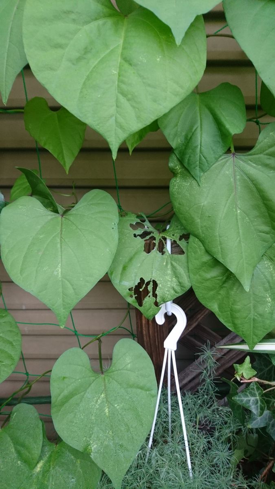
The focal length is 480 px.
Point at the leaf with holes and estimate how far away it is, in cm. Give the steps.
Location: (148, 265)
Edges: (134, 214), (158, 310)
Size in pixels = √((158 - 134)² + (310 - 214)²) = 99 px
True size ≈ 12.0 cm
Depth = focal length × true size / size in pixels = 480 × 12.0 / 99 = 58.2 cm
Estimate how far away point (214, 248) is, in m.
0.541
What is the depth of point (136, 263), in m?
0.590
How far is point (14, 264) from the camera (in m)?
0.511
